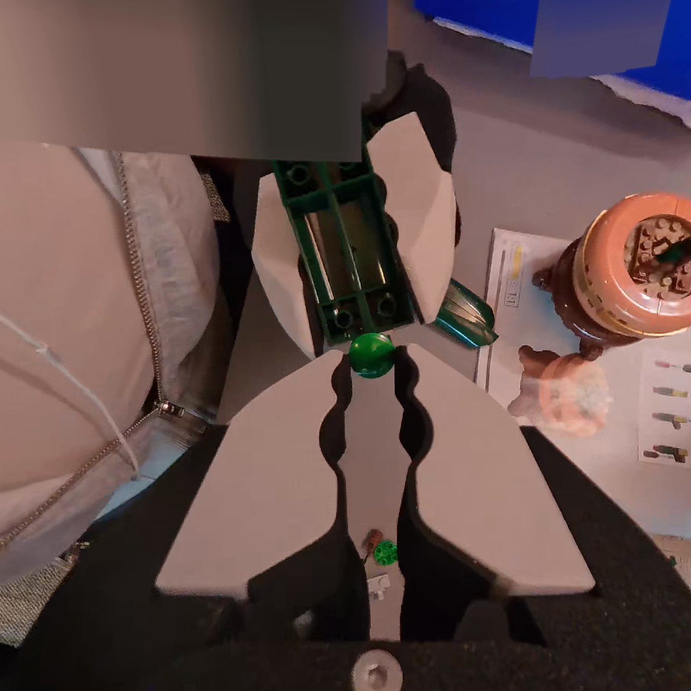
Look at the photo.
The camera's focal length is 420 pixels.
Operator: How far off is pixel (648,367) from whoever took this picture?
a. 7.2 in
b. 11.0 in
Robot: b
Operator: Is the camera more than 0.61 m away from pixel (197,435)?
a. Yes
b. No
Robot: b
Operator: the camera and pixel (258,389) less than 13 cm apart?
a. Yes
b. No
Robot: b
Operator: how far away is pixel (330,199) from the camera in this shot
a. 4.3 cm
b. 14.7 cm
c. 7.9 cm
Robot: b
